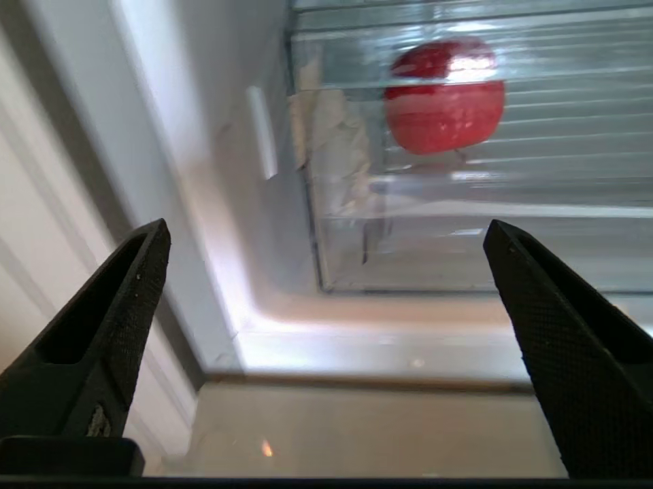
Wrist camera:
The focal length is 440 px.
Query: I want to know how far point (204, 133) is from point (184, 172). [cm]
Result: 1.7cm
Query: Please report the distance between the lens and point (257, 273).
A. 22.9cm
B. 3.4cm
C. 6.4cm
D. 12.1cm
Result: A
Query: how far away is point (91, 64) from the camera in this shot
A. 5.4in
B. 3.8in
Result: A
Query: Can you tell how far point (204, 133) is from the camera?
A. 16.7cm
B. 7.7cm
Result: A
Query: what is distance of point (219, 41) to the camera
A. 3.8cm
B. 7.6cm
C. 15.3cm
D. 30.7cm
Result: C
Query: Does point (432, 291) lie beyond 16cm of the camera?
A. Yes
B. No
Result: A
